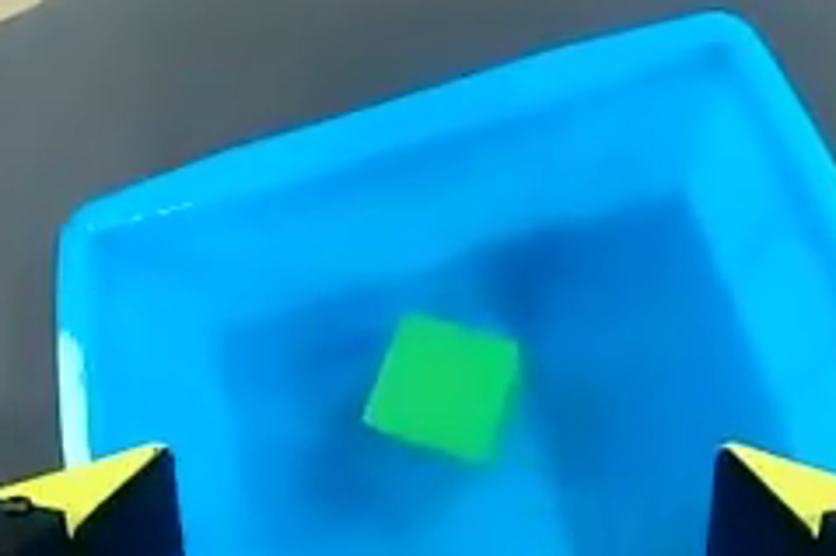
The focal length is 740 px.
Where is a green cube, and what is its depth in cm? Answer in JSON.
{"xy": [442, 389], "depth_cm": 16.6}
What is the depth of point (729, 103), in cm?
16.6
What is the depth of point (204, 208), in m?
0.16
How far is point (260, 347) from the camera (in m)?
0.21
